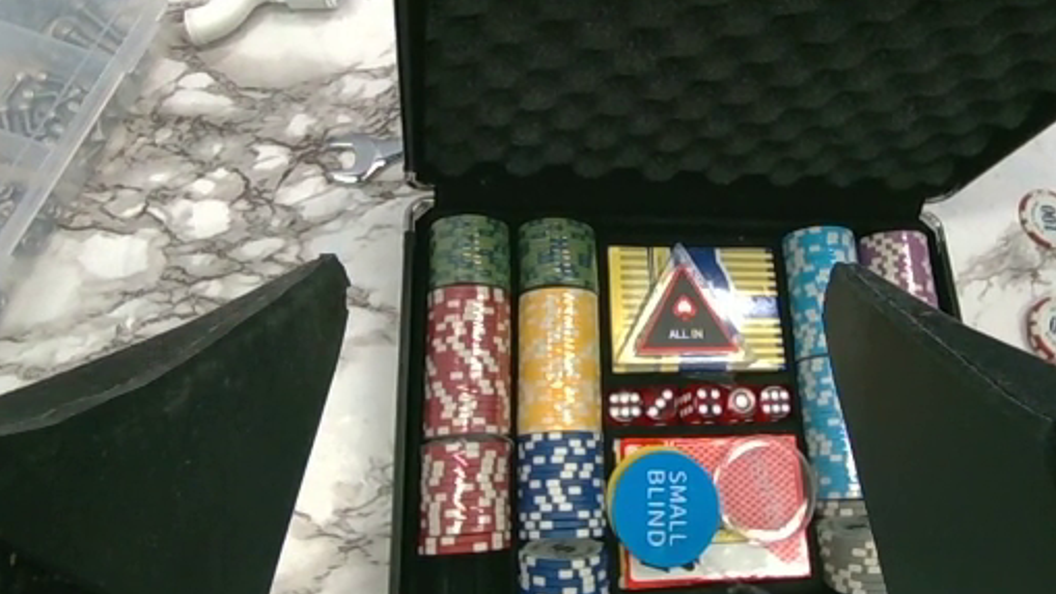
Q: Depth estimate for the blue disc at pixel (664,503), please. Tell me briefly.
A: I'd estimate 14.5 in.
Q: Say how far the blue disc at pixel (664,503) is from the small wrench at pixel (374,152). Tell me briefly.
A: That's roughly 9.3 in.
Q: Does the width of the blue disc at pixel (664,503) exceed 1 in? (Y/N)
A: Y
